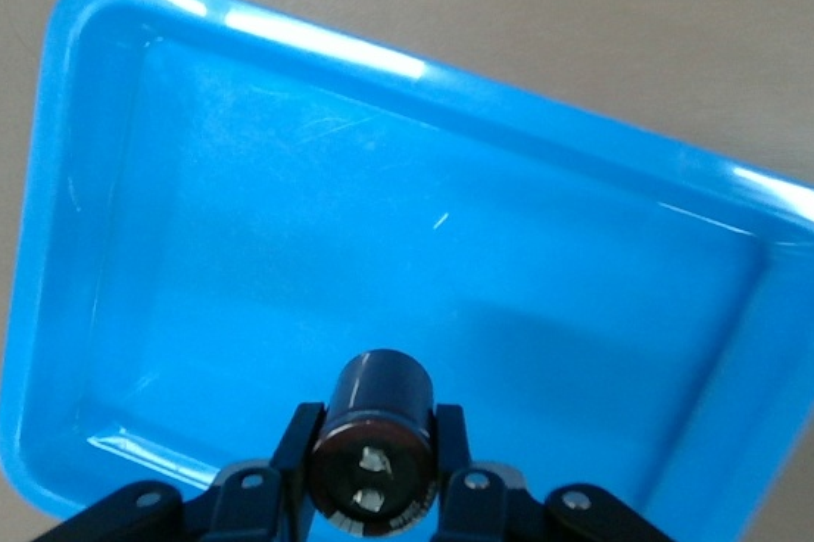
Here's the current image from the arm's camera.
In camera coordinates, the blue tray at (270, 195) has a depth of 26cm.
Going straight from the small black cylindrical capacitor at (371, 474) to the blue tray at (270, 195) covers 16cm.
